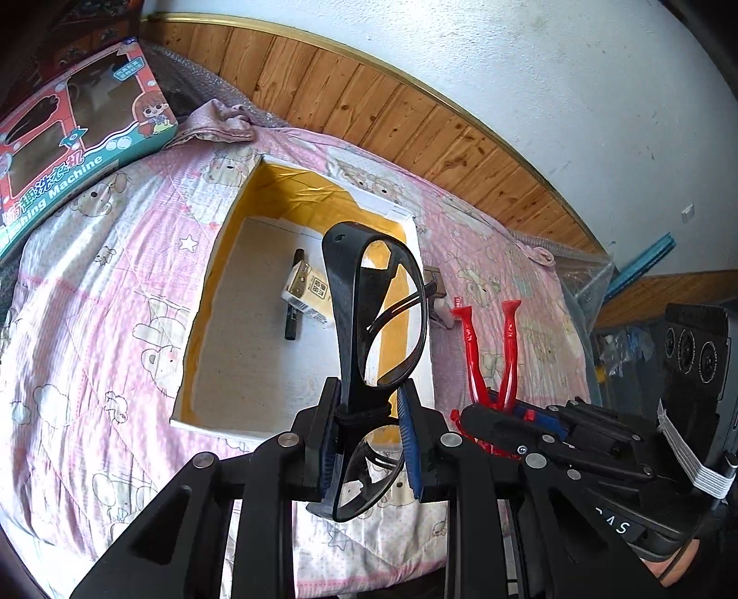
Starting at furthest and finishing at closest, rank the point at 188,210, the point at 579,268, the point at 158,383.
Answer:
the point at 579,268 > the point at 188,210 > the point at 158,383

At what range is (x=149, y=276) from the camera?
0.864ft

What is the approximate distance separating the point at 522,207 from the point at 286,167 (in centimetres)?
65.3

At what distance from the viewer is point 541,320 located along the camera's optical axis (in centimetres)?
65.7

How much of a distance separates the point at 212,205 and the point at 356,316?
0.360 metres

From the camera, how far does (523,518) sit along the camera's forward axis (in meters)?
0.049

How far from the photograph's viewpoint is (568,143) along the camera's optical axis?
468mm

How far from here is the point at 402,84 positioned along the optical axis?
41.4 centimetres

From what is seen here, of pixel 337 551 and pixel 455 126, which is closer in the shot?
pixel 337 551

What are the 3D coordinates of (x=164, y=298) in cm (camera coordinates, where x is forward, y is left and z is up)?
(26.5, 23.2, 1.2)

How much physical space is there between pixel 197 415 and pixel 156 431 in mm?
51

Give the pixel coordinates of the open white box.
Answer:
[202, 323]

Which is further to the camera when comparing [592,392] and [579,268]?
[579,268]

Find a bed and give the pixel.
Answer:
(92, 331)

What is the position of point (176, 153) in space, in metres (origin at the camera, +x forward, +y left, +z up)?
(0.323, 0.301, 0.246)

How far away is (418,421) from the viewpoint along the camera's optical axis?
88 mm

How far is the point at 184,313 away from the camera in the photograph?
273 mm

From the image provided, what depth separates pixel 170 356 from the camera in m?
0.247

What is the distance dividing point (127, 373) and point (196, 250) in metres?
0.174
